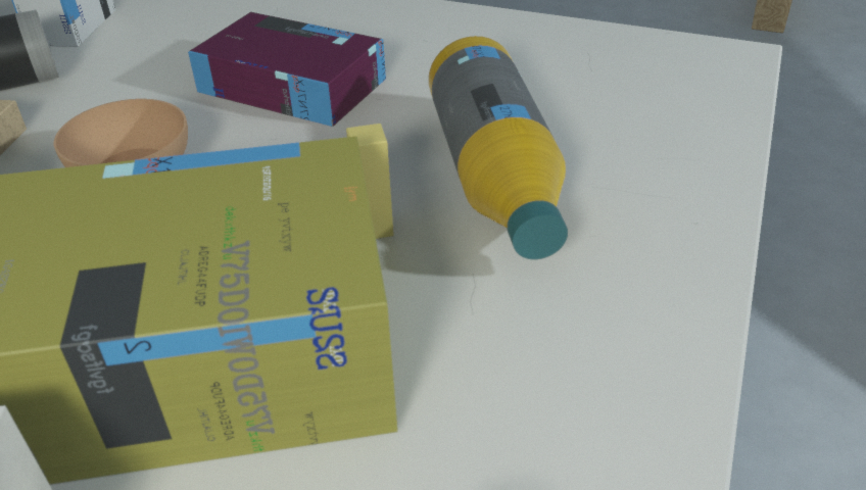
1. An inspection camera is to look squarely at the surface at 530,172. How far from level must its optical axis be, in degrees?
64
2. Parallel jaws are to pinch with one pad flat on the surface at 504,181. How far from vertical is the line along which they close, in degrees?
44
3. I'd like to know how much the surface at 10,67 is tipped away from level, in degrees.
87
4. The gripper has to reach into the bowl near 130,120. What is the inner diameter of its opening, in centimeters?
7.8
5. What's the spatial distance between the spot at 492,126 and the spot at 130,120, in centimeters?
25.5
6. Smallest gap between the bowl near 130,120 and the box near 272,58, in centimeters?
6.5
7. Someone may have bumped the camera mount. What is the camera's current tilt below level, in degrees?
40
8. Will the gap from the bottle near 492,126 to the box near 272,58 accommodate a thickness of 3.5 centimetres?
Yep
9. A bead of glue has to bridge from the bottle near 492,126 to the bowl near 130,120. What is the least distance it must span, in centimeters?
16.1
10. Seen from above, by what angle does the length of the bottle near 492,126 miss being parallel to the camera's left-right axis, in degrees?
80
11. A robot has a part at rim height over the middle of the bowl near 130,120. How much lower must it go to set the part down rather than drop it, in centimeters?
2.9
